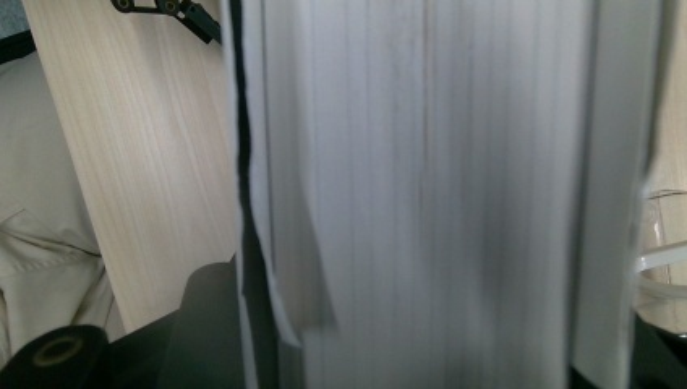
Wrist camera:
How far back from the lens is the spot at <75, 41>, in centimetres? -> About 23.8 cm.
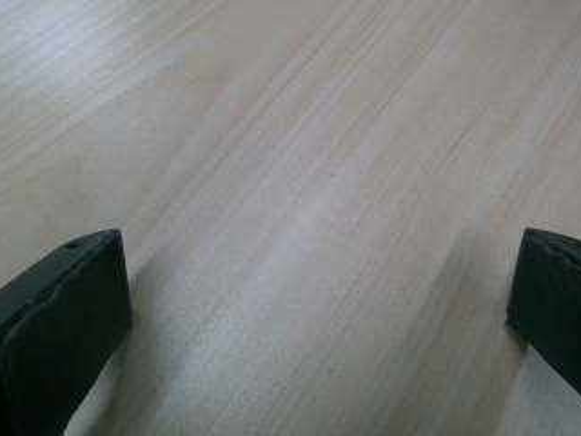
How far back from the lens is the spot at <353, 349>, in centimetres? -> About 9.5 cm.
